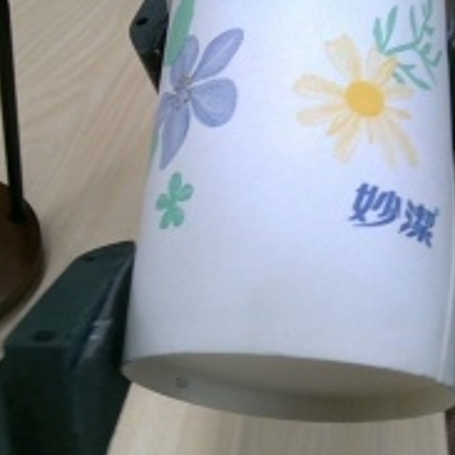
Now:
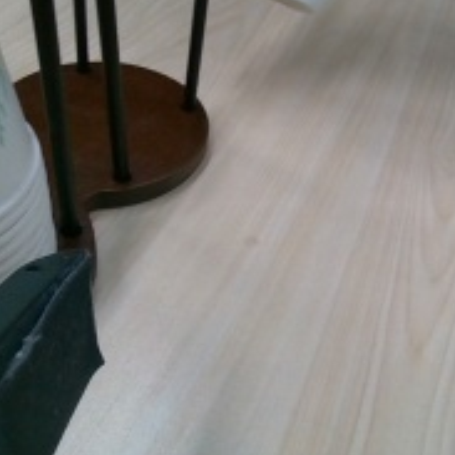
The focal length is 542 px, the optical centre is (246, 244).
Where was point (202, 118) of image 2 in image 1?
[34, 229]
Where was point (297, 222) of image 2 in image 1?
hidden
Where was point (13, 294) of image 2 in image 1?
on the gripper
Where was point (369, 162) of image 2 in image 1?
hidden
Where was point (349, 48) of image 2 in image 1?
hidden
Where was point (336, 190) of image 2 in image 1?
hidden
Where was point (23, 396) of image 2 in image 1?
on the gripper
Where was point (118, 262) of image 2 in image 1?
out of view
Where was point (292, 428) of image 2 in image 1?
out of view
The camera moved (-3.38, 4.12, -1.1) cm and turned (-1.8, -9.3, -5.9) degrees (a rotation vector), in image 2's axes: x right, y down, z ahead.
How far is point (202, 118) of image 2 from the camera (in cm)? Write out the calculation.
Same point in image 1: (34, 229)
Lens distortion: small
Without the rotation = (34, 229) rotated by (1.8, 9.3, 5.9) degrees = (133, 197)
Disparity in y = 197 - 118 = 79 px
Pixels from centre = 197 - 244 = -47 px
Depth = (focal length · move down - pixels from centre · move ahead) / disparity = (542 · 4.12 - (-47) · (-1.1)) / 79 = (2233.04 - 51.7) / 79 = 2181.34 / 79 = 27.6 cm
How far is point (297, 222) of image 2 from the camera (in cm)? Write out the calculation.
Same point in image 1: hidden, so can't triangulate
Estimated depth ≈ 25.1 cm
